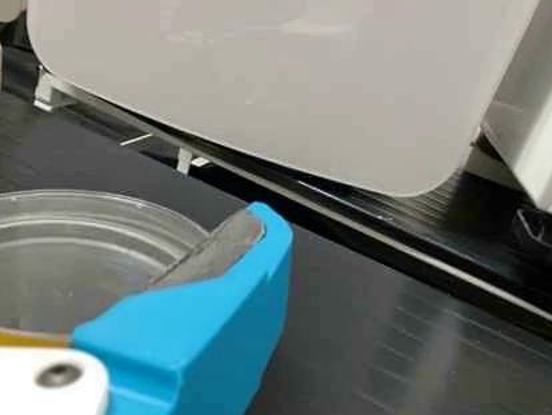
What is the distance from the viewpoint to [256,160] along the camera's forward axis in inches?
13.03

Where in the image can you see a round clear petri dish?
[19, 275]

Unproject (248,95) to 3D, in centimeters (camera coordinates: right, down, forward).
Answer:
(-1.4, -5.9, 31.3)

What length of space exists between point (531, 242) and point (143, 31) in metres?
0.219

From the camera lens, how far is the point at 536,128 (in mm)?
282

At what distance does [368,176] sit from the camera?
0.312m

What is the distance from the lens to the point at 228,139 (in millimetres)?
326

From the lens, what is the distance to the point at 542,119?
28.0cm

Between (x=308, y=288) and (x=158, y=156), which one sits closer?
(x=308, y=288)

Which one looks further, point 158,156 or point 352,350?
point 158,156

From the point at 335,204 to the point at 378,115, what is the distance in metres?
0.053

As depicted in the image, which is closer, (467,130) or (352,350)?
(352,350)

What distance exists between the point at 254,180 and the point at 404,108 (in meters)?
0.091

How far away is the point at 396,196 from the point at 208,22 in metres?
0.133

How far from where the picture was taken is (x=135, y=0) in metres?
0.313

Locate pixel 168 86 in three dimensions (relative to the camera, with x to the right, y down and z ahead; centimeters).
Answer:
(-5.9, -6.7, 32.4)

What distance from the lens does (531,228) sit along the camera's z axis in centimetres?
27.7

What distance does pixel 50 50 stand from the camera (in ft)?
1.103
